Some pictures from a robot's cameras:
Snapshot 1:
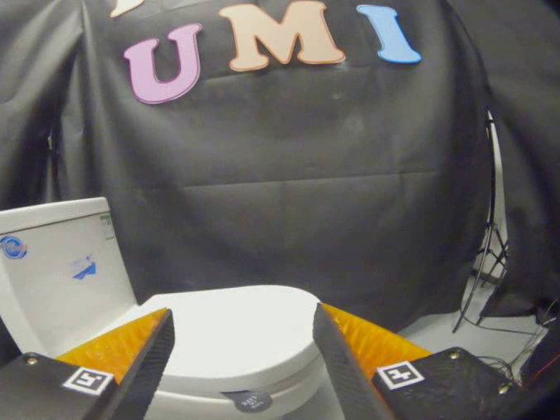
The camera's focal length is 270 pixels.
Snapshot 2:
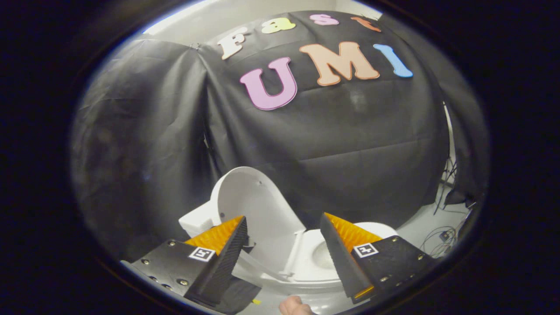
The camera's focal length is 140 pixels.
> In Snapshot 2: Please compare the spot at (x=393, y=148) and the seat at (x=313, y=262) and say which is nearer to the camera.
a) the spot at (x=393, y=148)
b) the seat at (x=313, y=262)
b
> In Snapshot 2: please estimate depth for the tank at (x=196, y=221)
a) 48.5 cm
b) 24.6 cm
b
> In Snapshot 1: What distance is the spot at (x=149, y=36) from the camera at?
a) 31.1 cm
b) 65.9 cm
b
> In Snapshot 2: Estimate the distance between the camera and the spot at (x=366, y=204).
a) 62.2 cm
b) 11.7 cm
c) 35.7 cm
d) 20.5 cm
a
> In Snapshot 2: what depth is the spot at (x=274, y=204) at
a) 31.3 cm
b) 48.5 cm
b
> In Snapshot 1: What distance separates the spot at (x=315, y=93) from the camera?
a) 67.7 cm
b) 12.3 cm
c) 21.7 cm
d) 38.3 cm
a
